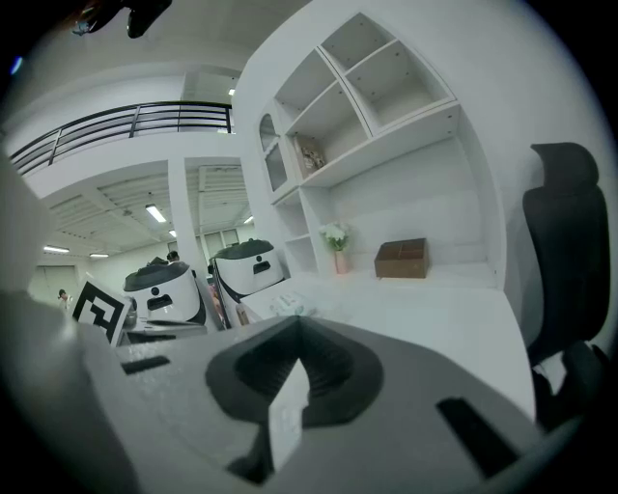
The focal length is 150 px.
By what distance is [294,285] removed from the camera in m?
0.780

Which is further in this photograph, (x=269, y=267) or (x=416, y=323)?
(x=269, y=267)

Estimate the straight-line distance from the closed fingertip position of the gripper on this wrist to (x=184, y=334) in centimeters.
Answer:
21.9

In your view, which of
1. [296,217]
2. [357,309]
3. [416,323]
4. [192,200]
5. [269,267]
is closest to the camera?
[416,323]

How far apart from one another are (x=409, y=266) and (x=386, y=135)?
0.450 meters

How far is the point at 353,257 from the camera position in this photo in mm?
822

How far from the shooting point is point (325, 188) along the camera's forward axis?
81.8 centimetres

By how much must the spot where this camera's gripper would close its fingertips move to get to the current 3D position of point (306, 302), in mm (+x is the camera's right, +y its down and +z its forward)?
(16, 132, 354)

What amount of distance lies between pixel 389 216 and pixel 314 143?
0.597 m

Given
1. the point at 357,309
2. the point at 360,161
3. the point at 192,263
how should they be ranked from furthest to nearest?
the point at 192,263
the point at 360,161
the point at 357,309

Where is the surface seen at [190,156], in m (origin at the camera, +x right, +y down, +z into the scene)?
(-1.419, -1.127, 1.387)

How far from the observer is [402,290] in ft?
1.362

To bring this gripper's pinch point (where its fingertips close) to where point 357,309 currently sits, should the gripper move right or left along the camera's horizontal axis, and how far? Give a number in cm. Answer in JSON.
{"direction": "right", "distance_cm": 17.1}

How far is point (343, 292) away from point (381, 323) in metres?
0.243

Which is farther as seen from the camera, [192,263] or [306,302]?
[192,263]

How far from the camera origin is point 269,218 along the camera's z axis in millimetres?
1453

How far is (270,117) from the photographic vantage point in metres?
0.713

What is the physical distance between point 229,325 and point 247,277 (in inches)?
23.88

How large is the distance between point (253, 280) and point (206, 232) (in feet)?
12.809

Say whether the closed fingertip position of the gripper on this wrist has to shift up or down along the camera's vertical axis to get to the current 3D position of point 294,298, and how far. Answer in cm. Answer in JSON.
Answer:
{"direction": "down", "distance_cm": 13.5}

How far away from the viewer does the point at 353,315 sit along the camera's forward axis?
0.384 meters

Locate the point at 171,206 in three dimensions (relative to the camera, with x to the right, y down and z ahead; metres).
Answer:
(-1.485, -0.442, 1.275)

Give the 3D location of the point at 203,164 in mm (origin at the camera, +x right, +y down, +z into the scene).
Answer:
(-1393, -1137, 1634)

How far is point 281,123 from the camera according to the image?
0.673 meters

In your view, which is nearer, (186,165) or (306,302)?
(306,302)

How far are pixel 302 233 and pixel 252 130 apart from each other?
1.375 metres

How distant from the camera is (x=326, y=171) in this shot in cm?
57.7
